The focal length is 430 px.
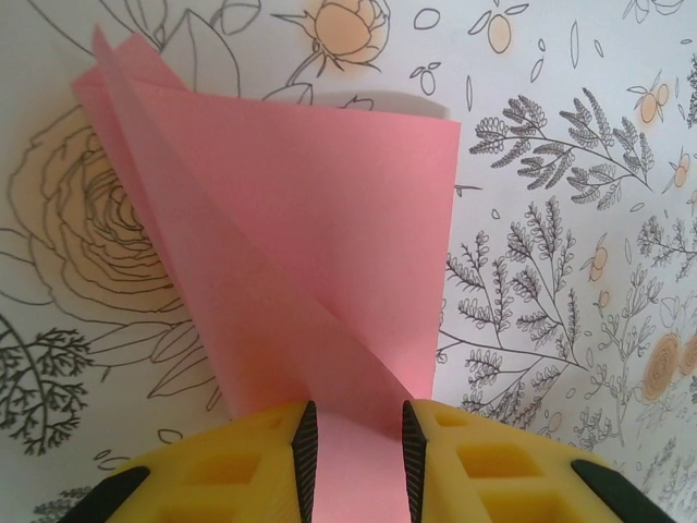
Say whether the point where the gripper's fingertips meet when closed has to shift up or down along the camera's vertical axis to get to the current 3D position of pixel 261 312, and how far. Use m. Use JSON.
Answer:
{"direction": "up", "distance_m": 0.024}

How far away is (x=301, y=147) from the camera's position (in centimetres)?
8.7

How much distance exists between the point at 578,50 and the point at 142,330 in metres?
0.15

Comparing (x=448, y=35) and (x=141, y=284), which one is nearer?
(x=141, y=284)

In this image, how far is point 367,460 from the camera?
115 millimetres

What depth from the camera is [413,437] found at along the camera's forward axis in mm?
82

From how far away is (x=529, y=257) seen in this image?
0.462 feet

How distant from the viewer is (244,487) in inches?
2.28

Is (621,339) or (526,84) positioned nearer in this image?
(526,84)

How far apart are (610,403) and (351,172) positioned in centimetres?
18.5

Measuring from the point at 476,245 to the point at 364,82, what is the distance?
5.8cm

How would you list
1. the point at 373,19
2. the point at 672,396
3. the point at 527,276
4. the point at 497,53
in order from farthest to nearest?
the point at 672,396 → the point at 527,276 → the point at 497,53 → the point at 373,19

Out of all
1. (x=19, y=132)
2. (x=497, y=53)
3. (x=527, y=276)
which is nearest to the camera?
(x=19, y=132)

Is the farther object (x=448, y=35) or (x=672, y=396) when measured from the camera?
(x=672, y=396)

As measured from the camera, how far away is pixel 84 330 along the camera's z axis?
7.5 centimetres

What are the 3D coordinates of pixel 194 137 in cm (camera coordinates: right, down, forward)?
(-2.8, -2.2, 7.6)

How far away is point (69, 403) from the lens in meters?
0.08

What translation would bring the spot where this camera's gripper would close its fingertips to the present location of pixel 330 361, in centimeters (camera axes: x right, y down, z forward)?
(-0.7, -1.1, 0.7)

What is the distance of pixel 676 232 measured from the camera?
0.20m

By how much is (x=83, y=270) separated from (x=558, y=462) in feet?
0.27

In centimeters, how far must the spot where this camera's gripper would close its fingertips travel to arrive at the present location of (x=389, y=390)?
2.1

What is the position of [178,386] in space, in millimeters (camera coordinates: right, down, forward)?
(-35, 25, 86)

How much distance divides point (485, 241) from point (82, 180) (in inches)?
4.03

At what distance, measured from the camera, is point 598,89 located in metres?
0.14

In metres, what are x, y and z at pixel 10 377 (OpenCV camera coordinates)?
(-0.057, 0.019, 0.070)

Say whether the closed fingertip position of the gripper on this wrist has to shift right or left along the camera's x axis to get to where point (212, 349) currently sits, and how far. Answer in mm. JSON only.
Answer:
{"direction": "left", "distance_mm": 30}

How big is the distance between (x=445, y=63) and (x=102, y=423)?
0.359ft
